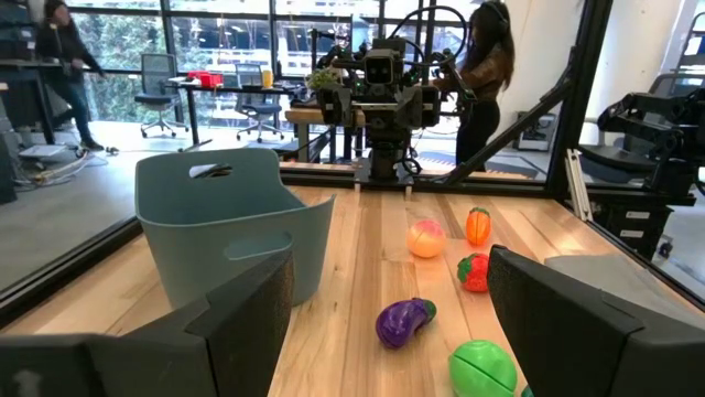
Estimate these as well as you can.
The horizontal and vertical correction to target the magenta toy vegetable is 0.038 metres right and 0.158 metres down.
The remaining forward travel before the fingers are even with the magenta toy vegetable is 0.183 metres.
